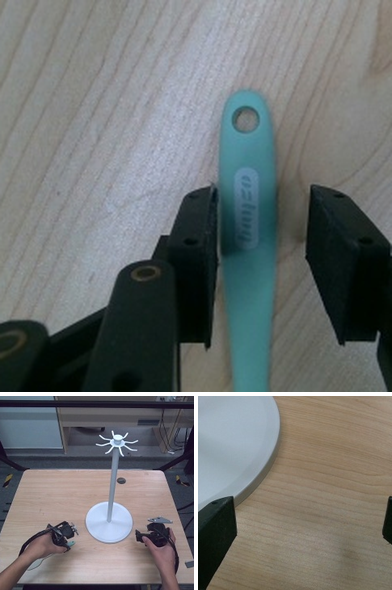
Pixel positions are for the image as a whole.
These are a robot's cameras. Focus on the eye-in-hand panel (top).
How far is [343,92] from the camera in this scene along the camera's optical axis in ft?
0.329

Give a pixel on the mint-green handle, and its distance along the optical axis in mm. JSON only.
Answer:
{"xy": [252, 237], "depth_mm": 89}

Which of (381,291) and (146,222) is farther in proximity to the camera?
(146,222)

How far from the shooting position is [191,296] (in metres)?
0.071

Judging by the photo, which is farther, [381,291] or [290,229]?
[290,229]

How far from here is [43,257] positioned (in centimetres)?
12.0

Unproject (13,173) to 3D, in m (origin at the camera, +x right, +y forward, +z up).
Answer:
(-0.058, 0.117, 0.007)

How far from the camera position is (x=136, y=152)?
0.364ft

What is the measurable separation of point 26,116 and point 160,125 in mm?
42

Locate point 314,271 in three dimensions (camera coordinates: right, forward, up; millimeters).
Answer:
(30, 87, -19)

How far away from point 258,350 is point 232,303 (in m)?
0.016

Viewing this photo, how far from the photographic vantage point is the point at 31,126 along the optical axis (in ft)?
0.374

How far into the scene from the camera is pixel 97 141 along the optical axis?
0.112 meters

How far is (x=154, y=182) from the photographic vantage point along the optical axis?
0.366 feet

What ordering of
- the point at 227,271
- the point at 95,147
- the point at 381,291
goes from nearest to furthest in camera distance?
the point at 381,291
the point at 227,271
the point at 95,147

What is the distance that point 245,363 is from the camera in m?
0.097

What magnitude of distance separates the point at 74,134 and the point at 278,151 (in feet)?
0.207

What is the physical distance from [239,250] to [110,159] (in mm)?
51
